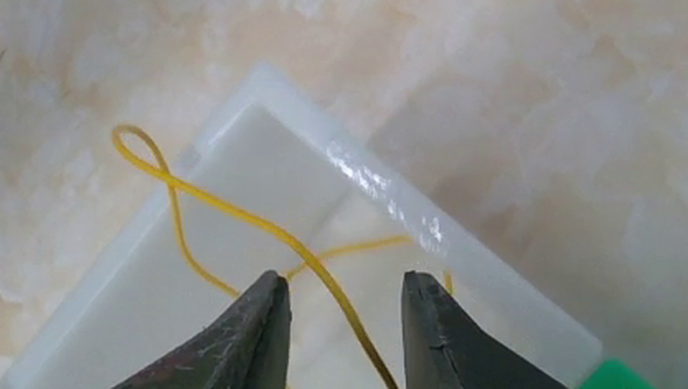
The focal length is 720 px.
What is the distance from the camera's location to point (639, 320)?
8.59 inches

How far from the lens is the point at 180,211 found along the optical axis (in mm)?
206

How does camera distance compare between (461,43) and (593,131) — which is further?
(461,43)

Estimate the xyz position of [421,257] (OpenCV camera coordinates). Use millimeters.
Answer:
(27, 22, 248)

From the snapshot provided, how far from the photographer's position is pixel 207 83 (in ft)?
1.01

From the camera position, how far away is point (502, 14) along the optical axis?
0.26 m

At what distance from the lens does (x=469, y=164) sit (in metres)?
0.25

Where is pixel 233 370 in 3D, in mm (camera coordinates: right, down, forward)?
(-14, 23, 94)

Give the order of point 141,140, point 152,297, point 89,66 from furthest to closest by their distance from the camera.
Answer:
point 89,66 → point 141,140 → point 152,297

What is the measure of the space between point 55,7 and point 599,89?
0.27 meters

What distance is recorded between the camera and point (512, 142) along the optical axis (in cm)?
24.8

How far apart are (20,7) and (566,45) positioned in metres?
0.28

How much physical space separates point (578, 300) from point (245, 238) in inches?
4.30

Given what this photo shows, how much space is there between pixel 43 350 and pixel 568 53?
195mm

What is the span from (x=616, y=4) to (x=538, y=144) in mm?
56

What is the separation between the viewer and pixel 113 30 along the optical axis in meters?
0.34

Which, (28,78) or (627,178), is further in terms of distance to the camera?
(28,78)

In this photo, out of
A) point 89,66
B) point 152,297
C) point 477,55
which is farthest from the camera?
point 89,66

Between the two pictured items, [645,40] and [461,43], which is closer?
[645,40]

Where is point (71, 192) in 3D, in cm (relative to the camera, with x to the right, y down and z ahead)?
(-12.3, -0.1, 32.7)

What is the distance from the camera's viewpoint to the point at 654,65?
0.23 metres

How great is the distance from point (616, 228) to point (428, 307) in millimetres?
132

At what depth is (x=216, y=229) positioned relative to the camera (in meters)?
0.22
